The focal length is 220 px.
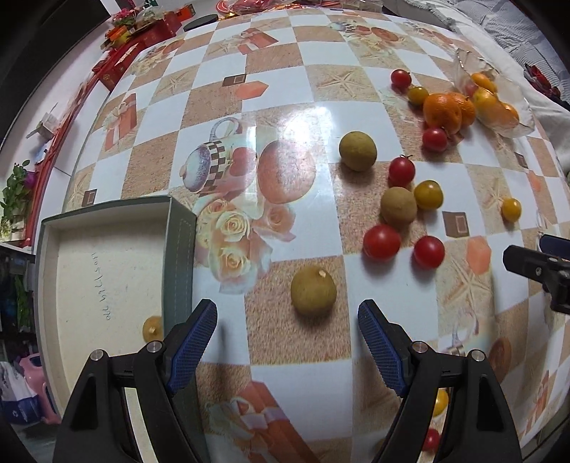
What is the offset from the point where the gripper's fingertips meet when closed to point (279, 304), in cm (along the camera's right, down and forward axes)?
(-0.5, 0.3, 0.1)

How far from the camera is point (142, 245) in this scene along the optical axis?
0.470 feet

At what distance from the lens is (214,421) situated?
0.12 metres

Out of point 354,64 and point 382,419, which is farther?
point 354,64

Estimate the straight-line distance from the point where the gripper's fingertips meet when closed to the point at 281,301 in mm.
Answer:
4

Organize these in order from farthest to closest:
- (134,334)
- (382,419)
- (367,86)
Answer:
1. (367,86)
2. (134,334)
3. (382,419)

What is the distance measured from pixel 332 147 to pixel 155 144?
167mm

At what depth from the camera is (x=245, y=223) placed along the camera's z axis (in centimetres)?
14.4

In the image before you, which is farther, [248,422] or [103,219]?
[103,219]

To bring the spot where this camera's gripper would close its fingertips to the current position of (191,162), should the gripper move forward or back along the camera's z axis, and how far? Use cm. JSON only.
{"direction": "forward", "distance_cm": 3.0}

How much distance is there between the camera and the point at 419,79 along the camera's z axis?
0.533ft

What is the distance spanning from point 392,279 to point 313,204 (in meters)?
0.07

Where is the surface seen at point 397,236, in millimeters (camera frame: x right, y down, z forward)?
(64, -4, 116)

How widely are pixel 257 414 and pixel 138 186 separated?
21.0 cm

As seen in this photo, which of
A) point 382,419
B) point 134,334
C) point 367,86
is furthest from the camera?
point 367,86

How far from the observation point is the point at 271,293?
0.13m

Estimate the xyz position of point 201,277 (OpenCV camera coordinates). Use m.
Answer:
(-0.057, 0.023, 0.139)

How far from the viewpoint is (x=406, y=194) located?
4.57 inches

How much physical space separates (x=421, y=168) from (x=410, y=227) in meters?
0.05

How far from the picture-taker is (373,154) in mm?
127

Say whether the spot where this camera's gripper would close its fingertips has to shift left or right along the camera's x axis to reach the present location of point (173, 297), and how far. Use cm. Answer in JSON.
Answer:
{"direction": "left", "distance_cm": 6.8}

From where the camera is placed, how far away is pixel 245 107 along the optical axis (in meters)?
0.17

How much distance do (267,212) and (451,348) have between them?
0.17 meters

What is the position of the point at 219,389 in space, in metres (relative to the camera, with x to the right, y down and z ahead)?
(-0.046, 0.100, 0.122)

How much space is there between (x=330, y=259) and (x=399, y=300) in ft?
0.17

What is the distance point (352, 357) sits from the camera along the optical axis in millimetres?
119

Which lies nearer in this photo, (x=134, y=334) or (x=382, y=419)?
(x=382, y=419)
